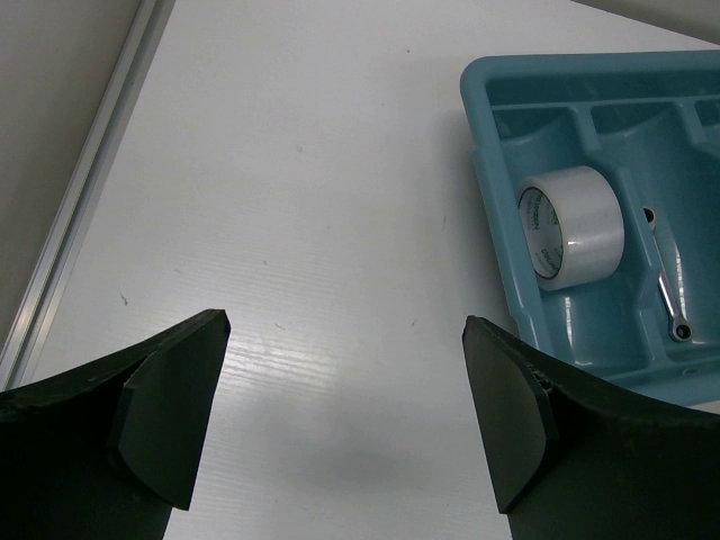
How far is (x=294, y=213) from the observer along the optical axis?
398 mm

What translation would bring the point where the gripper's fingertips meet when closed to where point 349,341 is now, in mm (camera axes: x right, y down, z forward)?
(-3, 41, 228)

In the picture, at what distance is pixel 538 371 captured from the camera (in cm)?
9.2

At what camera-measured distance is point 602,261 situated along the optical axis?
0.342 metres

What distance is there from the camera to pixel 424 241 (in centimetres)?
41.2

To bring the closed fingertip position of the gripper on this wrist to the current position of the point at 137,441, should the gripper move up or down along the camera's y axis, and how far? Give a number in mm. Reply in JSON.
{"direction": "down", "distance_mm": 18}

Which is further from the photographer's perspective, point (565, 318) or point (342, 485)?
point (565, 318)

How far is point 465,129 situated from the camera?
1.479 ft

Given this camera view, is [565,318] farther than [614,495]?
Yes

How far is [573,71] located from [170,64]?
14.43 inches

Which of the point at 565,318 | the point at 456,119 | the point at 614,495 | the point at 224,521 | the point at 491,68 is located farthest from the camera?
the point at 456,119

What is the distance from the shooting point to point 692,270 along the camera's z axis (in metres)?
0.429

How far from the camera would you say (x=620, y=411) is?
0.068 m

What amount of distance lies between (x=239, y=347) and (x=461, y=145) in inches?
11.37

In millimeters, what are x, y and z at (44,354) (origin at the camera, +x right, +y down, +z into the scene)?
(-244, 63, 338)

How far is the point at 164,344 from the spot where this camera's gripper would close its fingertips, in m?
0.060

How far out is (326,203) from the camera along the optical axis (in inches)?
15.98

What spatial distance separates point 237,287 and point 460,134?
0.267 meters

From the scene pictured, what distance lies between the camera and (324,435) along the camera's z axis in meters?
0.356

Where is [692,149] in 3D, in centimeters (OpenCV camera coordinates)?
(33.0, -12.4, 43.4)

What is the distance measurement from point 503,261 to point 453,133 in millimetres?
180

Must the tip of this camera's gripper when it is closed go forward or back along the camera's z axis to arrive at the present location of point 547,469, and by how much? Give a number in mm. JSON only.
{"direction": "back", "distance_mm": 67}

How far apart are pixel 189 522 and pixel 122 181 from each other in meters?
0.283

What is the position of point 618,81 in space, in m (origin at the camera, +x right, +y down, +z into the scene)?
(0.235, -0.175, 0.398)

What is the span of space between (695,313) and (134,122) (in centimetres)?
55.9

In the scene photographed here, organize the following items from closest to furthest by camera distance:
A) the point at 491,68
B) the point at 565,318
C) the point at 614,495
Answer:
the point at 614,495, the point at 491,68, the point at 565,318

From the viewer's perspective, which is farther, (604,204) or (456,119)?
(456,119)
